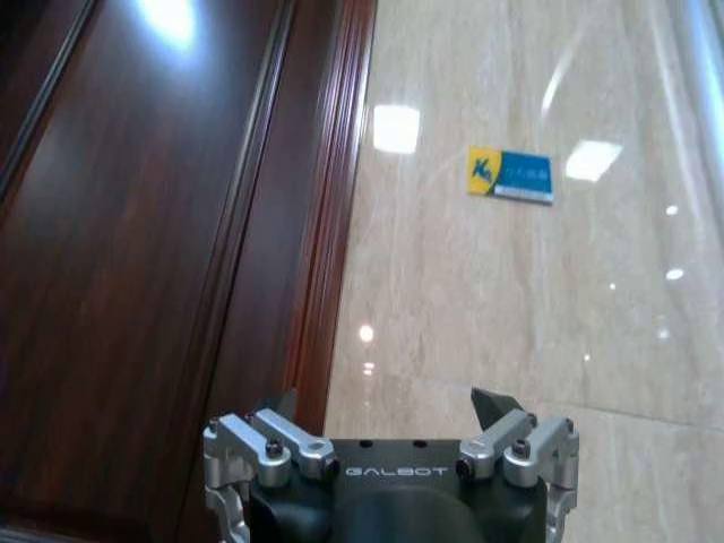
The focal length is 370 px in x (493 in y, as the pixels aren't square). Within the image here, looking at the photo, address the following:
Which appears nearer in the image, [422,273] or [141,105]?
[422,273]

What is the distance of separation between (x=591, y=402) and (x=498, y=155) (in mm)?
302

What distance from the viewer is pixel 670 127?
23.99 inches

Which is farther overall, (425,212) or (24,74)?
(24,74)

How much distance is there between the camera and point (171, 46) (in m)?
0.72

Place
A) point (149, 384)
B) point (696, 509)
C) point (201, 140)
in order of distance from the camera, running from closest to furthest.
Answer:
point (696, 509) → point (149, 384) → point (201, 140)

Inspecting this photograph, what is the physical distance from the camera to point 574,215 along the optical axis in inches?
21.91

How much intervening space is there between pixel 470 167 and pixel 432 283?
0.17m

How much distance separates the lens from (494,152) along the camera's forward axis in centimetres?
58.9

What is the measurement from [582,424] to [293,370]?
0.37 meters

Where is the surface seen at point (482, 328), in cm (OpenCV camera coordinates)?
(15.6, 4.9, 50.0)

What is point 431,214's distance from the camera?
554 millimetres

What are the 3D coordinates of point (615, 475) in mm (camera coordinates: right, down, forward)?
(302, 177, 444)

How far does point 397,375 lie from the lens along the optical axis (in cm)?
48.0

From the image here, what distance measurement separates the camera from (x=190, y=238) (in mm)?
606

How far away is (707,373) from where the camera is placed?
0.48 m

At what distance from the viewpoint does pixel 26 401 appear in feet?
1.73

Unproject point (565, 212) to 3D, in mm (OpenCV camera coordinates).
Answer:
(301, -79, 557)

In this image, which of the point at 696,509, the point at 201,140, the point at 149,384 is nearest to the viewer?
the point at 696,509

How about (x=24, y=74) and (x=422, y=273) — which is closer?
(x=422, y=273)

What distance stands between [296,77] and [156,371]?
18.31 inches

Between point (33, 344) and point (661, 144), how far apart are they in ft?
3.35

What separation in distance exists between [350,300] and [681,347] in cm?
45.3
